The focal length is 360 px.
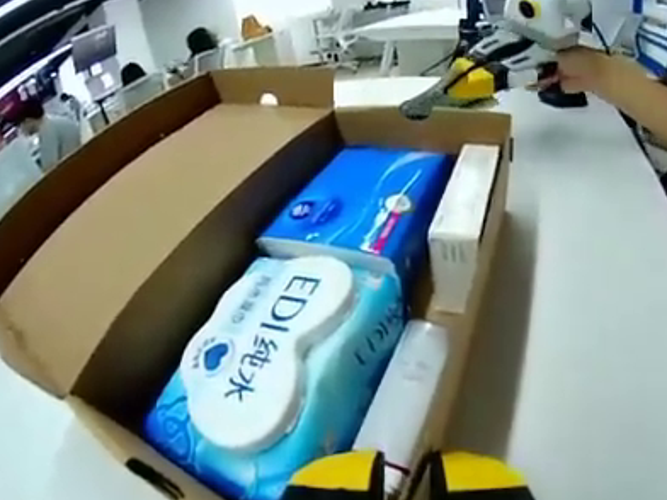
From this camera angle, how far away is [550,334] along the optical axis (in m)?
0.19

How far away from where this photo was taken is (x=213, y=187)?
22.8 centimetres

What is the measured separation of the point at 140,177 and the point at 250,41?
14.007ft

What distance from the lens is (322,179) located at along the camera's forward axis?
271mm

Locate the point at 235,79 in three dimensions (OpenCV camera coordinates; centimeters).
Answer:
(-10.7, -17.8, 33.2)

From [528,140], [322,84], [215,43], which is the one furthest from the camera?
[215,43]

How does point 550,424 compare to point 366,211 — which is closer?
point 550,424

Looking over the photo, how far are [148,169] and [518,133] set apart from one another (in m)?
0.43

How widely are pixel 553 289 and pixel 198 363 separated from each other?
0.23 m

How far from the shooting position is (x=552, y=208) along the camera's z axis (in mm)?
285

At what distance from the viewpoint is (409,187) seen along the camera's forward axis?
0.784ft

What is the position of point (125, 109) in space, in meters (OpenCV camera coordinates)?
(-1.762, -1.191, 2.426)

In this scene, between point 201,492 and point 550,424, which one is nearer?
point 201,492

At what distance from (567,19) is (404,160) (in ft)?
0.82

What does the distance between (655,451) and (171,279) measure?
294 millimetres

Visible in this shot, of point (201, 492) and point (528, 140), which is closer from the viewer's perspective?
point (201, 492)

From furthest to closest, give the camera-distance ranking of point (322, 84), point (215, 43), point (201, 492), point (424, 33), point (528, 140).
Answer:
point (215, 43) > point (424, 33) > point (528, 140) > point (322, 84) > point (201, 492)

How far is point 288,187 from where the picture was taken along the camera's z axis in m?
0.27

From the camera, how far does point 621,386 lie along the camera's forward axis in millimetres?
150

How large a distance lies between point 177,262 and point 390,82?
64.2 centimetres

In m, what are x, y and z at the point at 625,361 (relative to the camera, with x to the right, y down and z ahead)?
(0.182, 0.066, 0.160)

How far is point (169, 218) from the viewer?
8.26 inches

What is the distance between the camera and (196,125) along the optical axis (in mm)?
327
